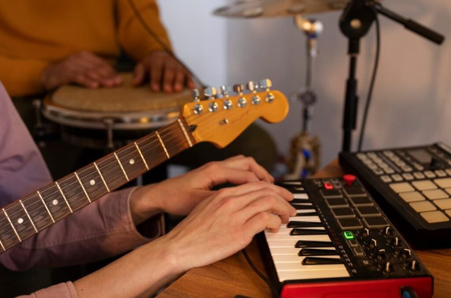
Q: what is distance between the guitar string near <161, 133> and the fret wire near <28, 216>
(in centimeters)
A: My estimate is 21.5 centimeters.
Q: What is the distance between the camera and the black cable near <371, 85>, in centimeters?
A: It's 138.3 centimeters away.
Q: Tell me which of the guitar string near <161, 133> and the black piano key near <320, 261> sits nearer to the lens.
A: The closer one is the black piano key.
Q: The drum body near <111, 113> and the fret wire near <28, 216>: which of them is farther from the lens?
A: The more distant is the drum body.
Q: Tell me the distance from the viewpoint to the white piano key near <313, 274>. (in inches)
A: Its depth is about 35.2 inches.
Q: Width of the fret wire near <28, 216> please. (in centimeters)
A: 0.2 centimeters, roughly.
